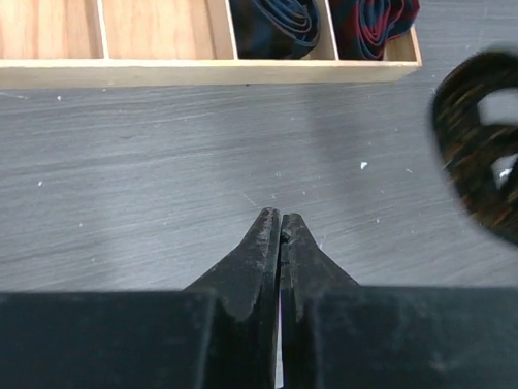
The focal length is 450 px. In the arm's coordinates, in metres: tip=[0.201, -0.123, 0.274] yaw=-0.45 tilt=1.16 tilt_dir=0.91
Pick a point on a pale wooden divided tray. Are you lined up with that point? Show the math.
Pale wooden divided tray: pixel (81, 7)
Spot straight below the gripper: (146, 248)
Error right in the picture: about -0.072 m
Error up in the picture: about 0.203 m
Picture right, in the arm's axes = (cos(yaw), sin(yaw)) = (cos(-0.45), sin(-0.45)) = (0.900, -0.435)
Picture up, in the arm's axes = (-sin(yaw), cos(yaw)) = (0.435, 0.900)
Move = error right * picture right + error up * picture up = -0.072 * (0.900, -0.435) + 0.203 * (0.435, 0.900) = (0.024, 0.214) m
New position = tip + move = (0.201, -0.123) + (0.024, 0.214) = (0.225, 0.091) m
Length of the move = sqrt(0.024^2 + 0.214^2) = 0.215 m
Lined up (within 0.02 m)? 0.215 >= 0.02, so no
